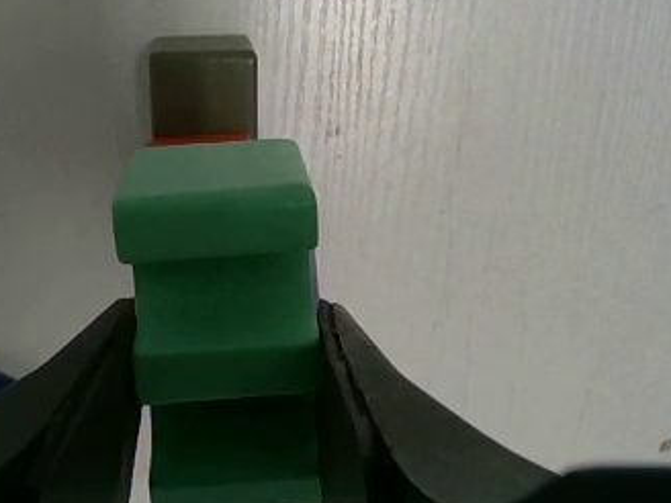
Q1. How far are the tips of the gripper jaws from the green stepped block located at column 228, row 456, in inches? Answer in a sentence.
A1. The green stepped block located at column 228, row 456 is 1.0 inches away.

